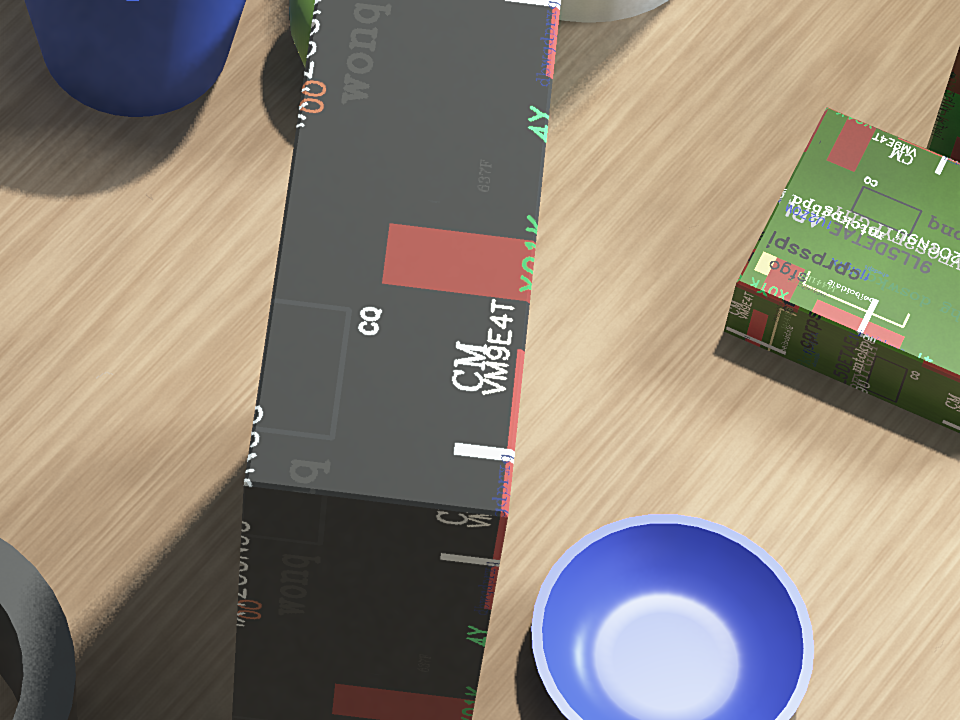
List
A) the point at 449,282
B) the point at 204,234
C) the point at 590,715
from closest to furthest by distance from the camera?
the point at 449,282 < the point at 590,715 < the point at 204,234

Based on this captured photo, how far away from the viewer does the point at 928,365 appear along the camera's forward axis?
1.073 meters

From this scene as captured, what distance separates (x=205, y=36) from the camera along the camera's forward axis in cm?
109.7

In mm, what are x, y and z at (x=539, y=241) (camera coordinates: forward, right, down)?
(1120, 19, -37)

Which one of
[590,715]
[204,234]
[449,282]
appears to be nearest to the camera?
[449,282]

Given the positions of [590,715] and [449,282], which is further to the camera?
[590,715]

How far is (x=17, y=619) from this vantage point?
3.224ft

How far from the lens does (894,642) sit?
1.055 metres

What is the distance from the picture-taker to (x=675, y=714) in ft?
3.389

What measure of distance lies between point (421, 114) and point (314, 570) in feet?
0.339

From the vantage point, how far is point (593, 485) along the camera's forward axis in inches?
42.33

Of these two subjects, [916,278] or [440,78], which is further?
[916,278]

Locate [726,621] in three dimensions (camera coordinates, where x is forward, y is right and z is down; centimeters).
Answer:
(105.0, 7.2, 7.6)

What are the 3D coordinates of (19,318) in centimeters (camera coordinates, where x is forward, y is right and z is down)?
(109.0, -13.9, -1.3)

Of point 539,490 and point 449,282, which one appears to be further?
point 539,490

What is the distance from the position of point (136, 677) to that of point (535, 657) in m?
0.114

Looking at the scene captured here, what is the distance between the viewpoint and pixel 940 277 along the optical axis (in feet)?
3.574

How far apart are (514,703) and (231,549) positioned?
9.5cm

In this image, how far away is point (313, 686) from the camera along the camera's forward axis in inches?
31.79

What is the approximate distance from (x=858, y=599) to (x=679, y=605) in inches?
2.14

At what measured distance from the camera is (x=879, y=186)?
1.105 metres

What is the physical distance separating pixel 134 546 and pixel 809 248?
22.3 cm

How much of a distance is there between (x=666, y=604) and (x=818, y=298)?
0.348ft
